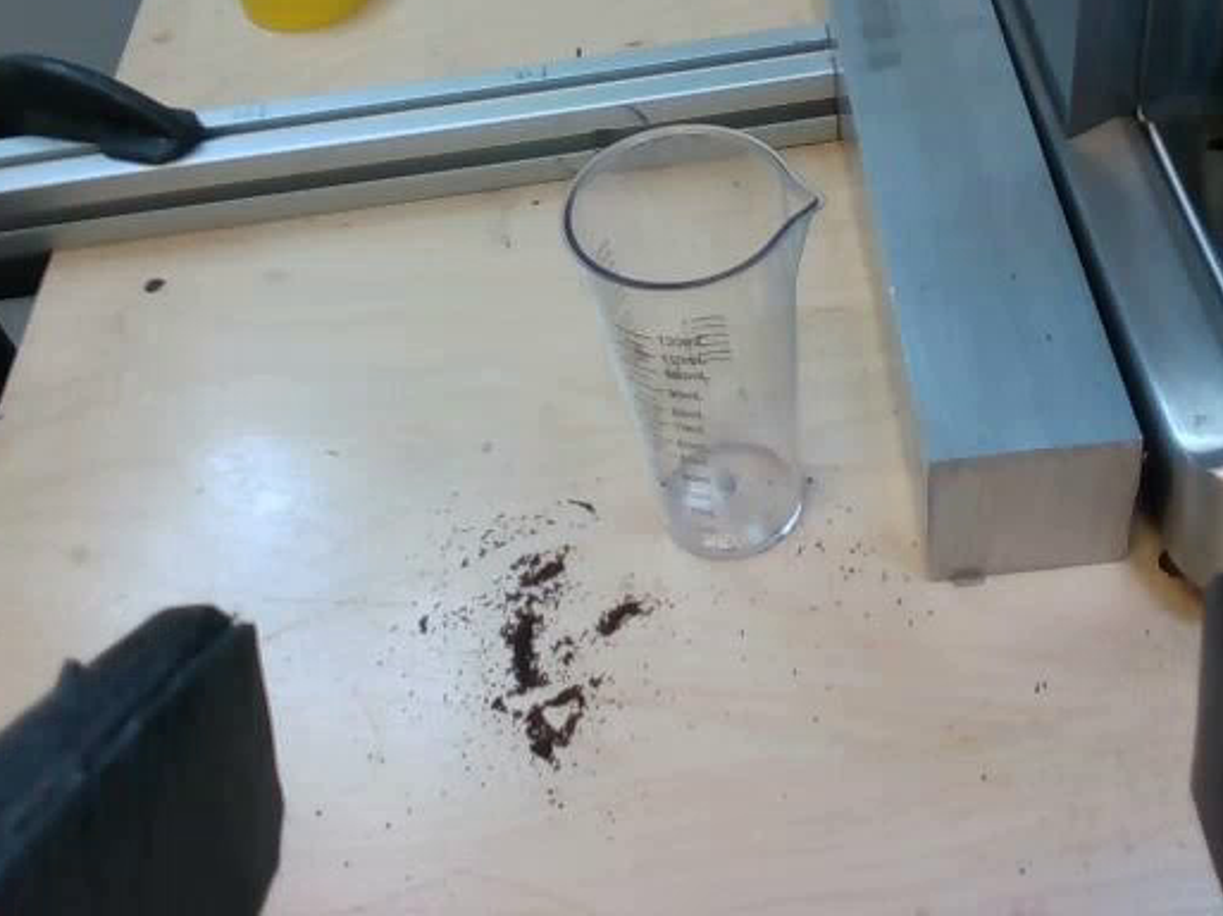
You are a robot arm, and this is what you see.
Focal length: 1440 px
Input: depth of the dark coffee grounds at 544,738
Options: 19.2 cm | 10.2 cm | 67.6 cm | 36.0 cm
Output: 36.0 cm
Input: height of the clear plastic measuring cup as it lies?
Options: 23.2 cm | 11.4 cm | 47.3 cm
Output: 11.4 cm
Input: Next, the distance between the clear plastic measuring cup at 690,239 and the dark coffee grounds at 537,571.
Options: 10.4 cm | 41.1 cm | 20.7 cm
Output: 10.4 cm
